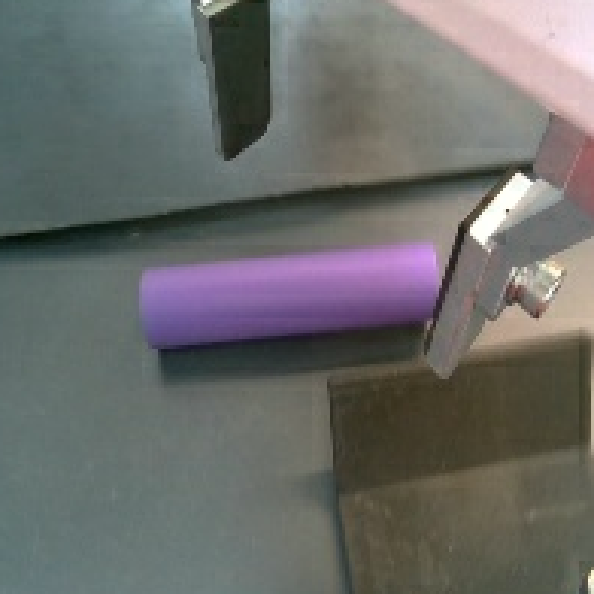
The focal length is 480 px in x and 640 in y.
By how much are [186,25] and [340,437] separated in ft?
0.675

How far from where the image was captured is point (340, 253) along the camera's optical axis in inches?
9.70

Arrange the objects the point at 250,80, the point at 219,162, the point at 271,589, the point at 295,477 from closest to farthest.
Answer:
the point at 250,80
the point at 271,589
the point at 295,477
the point at 219,162

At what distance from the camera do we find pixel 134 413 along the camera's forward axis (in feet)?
0.786

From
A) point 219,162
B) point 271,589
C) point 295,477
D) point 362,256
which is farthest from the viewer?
point 219,162

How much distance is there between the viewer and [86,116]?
0.288 m

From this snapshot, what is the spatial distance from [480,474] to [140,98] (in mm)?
245

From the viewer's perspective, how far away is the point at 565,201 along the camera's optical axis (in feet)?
0.305

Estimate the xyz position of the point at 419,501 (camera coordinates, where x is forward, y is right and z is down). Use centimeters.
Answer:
(20.6, 5.4, 6.8)

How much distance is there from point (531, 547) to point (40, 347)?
0.256m

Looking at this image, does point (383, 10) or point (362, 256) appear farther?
point (383, 10)

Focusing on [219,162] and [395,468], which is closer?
[395,468]

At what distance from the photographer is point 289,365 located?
0.824 ft

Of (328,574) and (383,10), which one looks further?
(383,10)

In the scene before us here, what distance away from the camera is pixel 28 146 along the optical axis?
0.287 metres

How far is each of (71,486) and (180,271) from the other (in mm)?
93

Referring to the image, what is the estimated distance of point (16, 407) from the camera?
243 millimetres

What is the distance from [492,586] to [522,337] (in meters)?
0.107

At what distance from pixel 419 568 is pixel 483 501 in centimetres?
3.8

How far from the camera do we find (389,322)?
245 millimetres

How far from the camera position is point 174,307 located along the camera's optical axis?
9.25 inches

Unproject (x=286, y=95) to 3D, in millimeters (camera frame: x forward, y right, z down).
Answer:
(296, -6, -93)

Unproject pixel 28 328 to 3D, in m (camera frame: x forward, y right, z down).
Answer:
(0.268, -0.151, 0.014)
